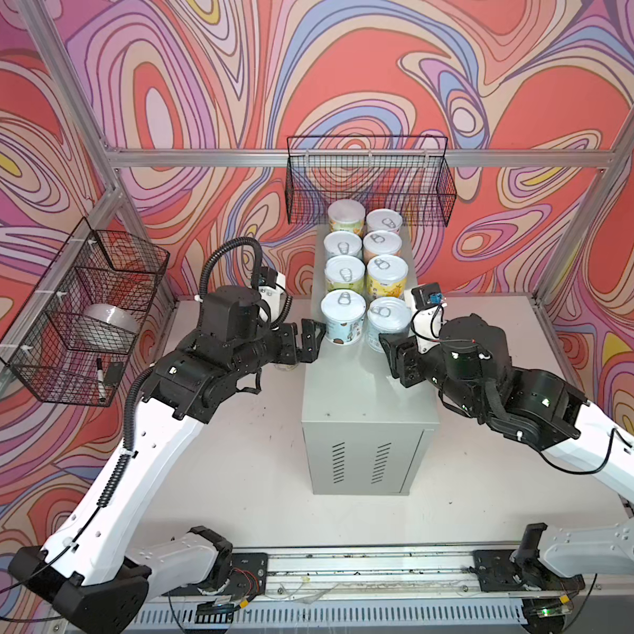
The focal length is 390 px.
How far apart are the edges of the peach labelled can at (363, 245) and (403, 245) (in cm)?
7.9
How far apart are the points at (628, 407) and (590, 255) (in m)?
0.415
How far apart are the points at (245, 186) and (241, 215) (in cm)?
8.8
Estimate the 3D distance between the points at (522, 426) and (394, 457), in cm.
30.8
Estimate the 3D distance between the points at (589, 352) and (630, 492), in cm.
74.3
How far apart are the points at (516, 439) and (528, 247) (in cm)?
89.5
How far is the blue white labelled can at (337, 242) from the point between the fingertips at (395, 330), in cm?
23.2
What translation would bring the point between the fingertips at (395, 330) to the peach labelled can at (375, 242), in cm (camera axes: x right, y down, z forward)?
-2.2, -17.4, 12.0
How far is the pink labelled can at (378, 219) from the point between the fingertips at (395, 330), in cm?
28.9
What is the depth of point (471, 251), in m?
1.171
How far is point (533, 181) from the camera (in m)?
1.002
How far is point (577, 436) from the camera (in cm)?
41.3
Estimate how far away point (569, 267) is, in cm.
114.7
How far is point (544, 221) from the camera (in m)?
1.086
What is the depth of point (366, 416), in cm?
58.6
